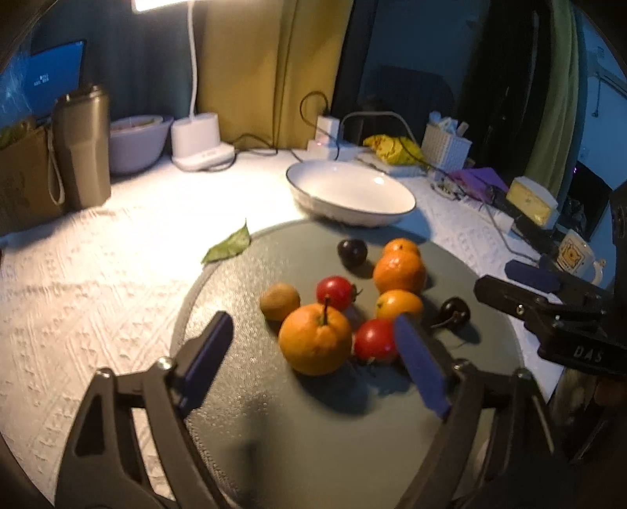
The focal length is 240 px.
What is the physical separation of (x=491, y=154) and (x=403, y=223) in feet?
3.17

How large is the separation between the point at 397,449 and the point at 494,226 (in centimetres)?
43.0

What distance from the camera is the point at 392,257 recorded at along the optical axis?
18.0cm

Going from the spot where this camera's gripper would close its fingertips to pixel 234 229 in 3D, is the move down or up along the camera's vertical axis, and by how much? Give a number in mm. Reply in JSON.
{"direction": "up", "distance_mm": 60}

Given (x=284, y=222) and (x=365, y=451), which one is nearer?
(x=365, y=451)

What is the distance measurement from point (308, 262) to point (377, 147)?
357mm

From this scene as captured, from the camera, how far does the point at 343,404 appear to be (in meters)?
0.12

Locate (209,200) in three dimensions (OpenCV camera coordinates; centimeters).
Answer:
(-12.8, -6.6, 27.5)

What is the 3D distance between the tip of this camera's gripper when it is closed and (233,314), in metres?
0.07

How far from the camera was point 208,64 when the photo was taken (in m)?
0.30

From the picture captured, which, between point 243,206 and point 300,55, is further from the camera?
point 300,55

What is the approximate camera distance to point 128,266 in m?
0.17

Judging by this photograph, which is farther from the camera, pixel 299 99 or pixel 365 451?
pixel 299 99

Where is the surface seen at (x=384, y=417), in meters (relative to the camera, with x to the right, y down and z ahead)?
(0.045, 0.102, 0.119)

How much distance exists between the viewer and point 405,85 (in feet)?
1.77

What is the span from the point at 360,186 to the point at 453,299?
0.774 feet

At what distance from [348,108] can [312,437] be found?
2.016 feet

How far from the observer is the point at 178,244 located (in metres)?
0.21

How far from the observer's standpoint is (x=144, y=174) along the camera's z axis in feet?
1.01

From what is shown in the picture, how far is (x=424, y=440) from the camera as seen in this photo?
10.6 centimetres

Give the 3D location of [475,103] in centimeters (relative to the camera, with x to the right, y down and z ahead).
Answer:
(69.8, -63.8, 69.7)

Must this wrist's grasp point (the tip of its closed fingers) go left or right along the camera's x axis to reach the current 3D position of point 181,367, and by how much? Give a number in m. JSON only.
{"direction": "left", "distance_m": 0.044}

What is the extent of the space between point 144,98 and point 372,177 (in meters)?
0.46

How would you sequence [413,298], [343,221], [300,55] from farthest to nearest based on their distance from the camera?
[300,55], [343,221], [413,298]

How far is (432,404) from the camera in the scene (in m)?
0.06

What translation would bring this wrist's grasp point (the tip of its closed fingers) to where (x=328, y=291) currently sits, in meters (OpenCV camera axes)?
(0.012, -0.008, 0.036)

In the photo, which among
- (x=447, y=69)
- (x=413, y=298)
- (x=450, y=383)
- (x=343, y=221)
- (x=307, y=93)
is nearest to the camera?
(x=450, y=383)
